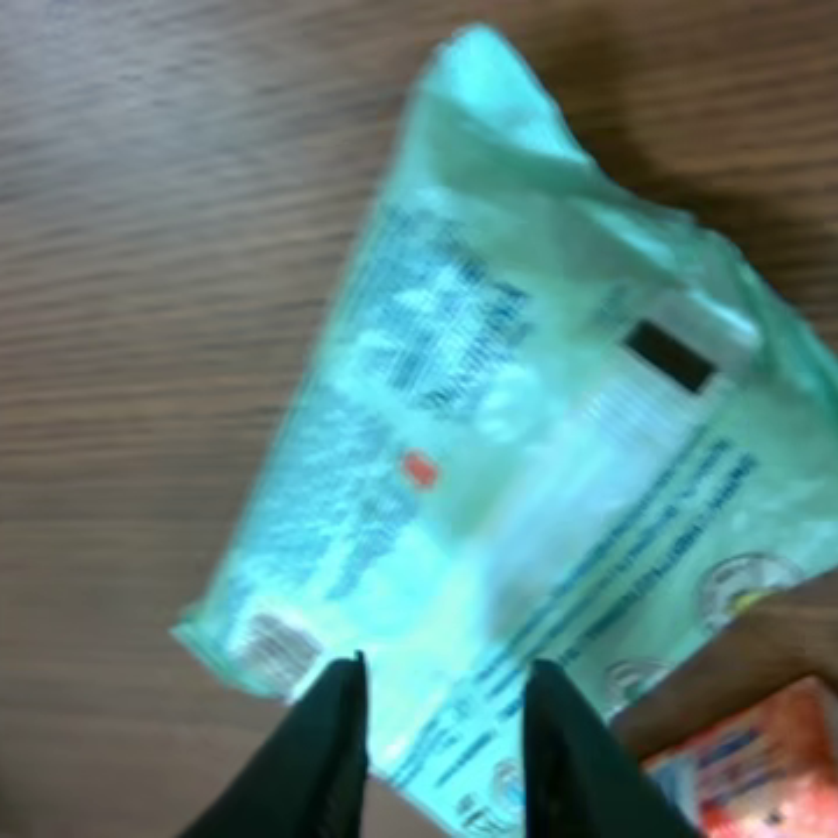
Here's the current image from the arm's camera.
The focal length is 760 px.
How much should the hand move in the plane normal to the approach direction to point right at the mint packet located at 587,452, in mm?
Right: 17 mm, up: 30 mm
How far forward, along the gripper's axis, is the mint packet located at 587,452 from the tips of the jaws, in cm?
0.8 cm
